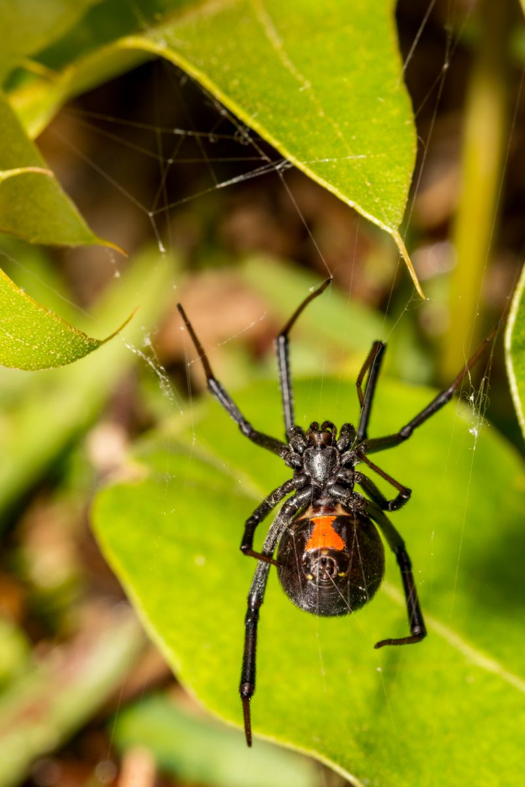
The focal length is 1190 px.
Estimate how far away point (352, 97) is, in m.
0.068
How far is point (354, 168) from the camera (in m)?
0.063
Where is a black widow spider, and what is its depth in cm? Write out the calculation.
Pixel: (325, 507)
Edge pixels: (249, 744), (328, 281)
Size in pixels = sqrt((328 - 249)**2 + (744 - 281)**2) = 470 px
Real size ~ 2.9 cm
Depth = focal length * real size / size in pixels = 1190 * 2.9 / 470 = 7.3 cm
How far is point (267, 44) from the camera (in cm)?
7.5
